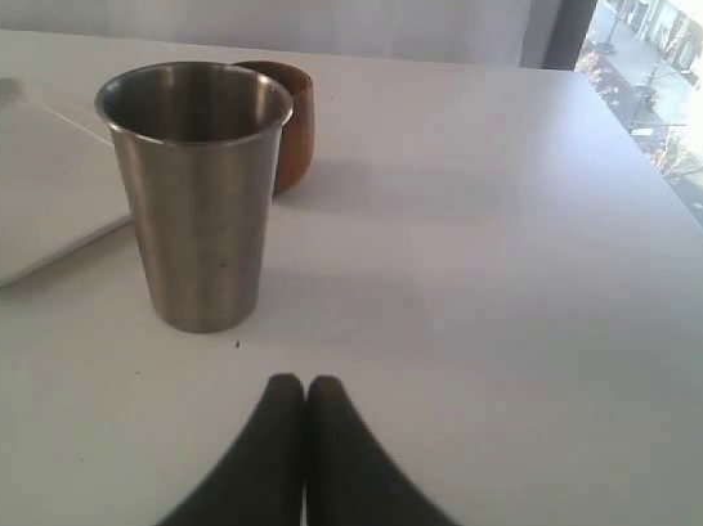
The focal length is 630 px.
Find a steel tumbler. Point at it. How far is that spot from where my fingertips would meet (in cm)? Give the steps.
Where the fingertips would meet: at (306, 450), depth ≈ 12.0 cm
Steel tumbler: at (198, 202), depth ≈ 27.8 cm
Forward = object depth − fingertip depth = 27.8 − 12.0 = 15.8 cm
Right of the fingertips ≈ -4.5 cm
Down from the fingertips ≈ -6.4 cm
Total distance = √(forward² + right² + down²) = √(15.8² + (-4.5)² + (-6.4)²) = 17.6 cm
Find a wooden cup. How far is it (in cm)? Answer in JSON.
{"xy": [298, 138], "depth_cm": 43.8}
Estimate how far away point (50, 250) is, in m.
0.382
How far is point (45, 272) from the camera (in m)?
0.383
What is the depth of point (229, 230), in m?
0.297
